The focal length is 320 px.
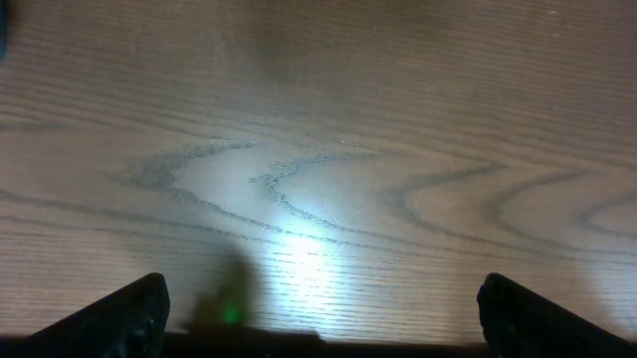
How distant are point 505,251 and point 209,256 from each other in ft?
0.929

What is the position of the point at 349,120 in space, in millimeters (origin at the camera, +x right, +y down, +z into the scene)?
(24, -48, 265)

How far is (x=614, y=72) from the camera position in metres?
0.276

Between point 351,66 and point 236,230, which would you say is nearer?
point 351,66

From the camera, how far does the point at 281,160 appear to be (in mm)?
269

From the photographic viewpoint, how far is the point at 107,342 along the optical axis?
0.244ft

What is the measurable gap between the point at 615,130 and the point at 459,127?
0.151 metres

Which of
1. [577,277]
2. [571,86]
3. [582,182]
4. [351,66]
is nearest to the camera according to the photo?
[351,66]

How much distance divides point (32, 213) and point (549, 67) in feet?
1.458

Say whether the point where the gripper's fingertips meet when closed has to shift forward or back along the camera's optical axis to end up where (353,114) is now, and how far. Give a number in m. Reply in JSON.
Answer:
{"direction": "forward", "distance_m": 0.169}

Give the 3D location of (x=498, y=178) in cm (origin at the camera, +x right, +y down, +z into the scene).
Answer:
(16.3, -0.1, 29.4)

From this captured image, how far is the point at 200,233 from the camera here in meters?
0.279

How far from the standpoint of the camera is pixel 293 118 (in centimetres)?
26.0

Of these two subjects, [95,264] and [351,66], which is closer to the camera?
[351,66]

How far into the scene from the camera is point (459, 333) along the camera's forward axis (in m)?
0.343

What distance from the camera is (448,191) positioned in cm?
29.2

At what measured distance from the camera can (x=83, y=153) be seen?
0.823 ft

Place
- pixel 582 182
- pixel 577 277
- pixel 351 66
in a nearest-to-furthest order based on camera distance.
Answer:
1. pixel 351 66
2. pixel 582 182
3. pixel 577 277

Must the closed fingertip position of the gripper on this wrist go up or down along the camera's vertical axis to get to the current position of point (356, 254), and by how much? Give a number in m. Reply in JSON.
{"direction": "down", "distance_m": 0.035}

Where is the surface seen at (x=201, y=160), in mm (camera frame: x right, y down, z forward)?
(-96, -16, 262)

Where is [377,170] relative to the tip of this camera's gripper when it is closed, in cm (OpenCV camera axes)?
(5.0, -4.2, 18.4)

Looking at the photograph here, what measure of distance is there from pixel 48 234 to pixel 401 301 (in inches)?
12.70

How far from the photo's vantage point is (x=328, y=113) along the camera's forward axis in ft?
0.858

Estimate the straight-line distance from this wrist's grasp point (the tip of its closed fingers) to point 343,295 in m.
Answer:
0.233

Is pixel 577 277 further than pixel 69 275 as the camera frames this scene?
Yes

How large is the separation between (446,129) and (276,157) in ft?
0.480

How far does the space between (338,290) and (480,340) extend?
17.5cm
